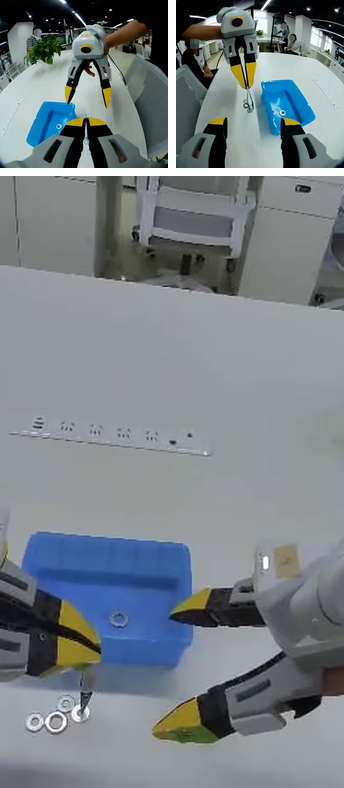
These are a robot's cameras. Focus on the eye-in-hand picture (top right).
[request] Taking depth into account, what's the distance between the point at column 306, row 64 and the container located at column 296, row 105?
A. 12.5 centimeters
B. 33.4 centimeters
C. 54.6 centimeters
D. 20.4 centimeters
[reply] C
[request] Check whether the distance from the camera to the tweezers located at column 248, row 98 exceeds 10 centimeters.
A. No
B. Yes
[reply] B
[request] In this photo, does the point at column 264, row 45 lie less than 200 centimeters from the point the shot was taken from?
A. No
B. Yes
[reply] A
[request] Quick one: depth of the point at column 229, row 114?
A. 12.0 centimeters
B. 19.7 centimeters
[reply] B
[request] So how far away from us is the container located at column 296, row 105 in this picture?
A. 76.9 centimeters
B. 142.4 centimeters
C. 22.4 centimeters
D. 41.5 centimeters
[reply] C
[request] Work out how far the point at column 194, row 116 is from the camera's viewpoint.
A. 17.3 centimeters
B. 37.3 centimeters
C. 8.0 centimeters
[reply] A
